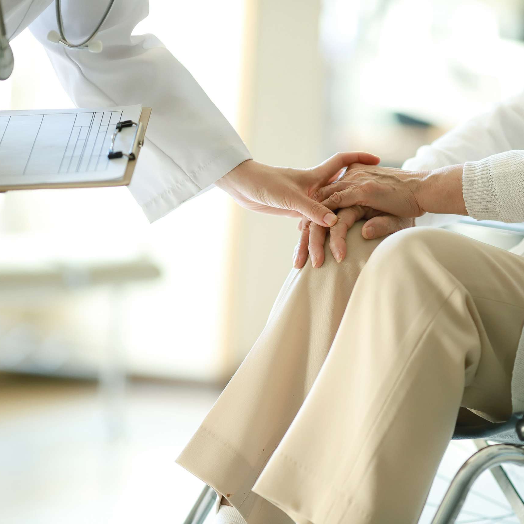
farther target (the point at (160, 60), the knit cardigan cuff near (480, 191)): the point at (160, 60)
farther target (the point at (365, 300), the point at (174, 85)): the point at (174, 85)
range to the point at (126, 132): 4.1 feet
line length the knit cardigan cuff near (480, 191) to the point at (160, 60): 1.7 feet
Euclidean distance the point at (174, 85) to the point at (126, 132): 1.1 feet
